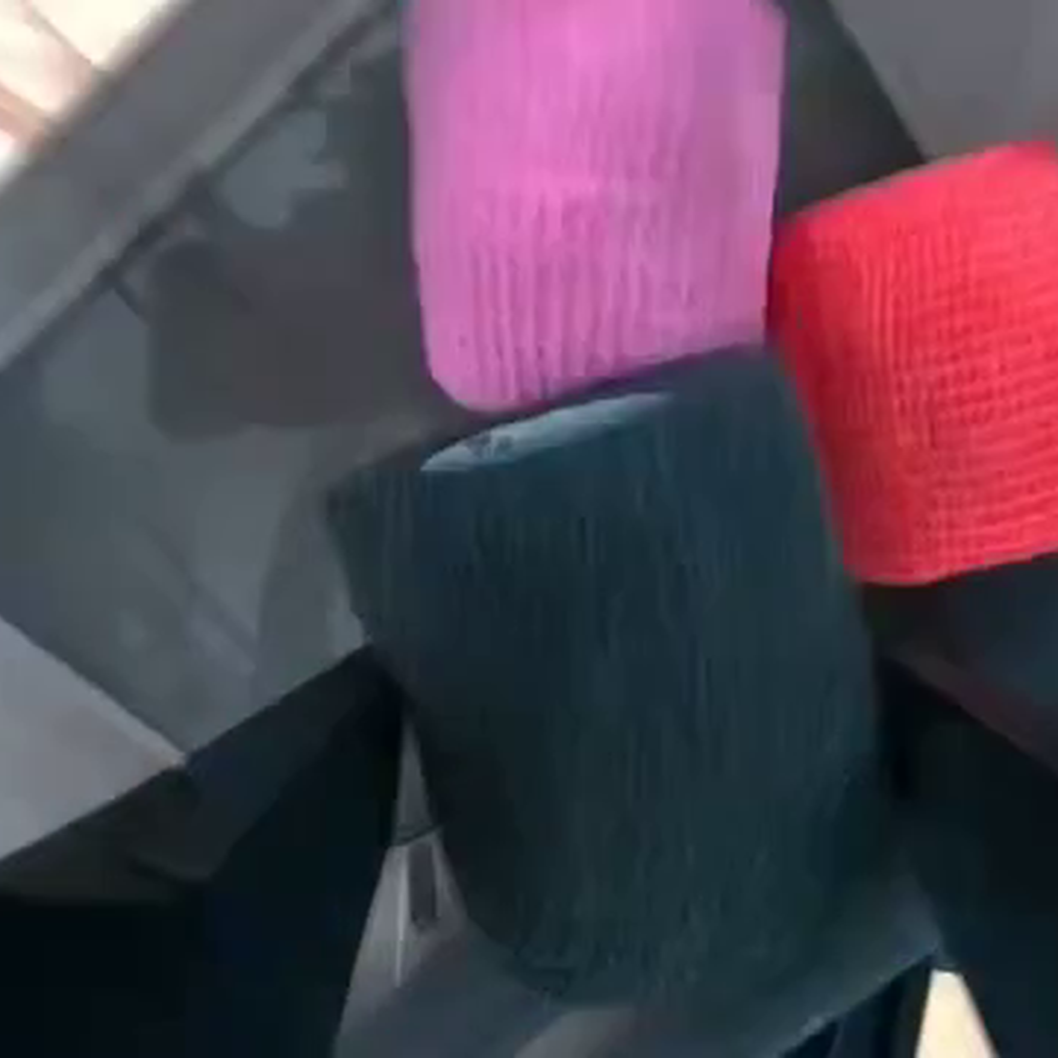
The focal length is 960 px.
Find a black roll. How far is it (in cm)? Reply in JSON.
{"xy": [621, 677], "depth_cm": 8.7}
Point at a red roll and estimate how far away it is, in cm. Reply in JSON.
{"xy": [959, 351], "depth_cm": 10.8}
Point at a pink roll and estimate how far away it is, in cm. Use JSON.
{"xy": [592, 192], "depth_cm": 9.6}
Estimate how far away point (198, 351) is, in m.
0.15
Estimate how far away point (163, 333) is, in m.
0.15
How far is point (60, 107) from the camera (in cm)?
13.8
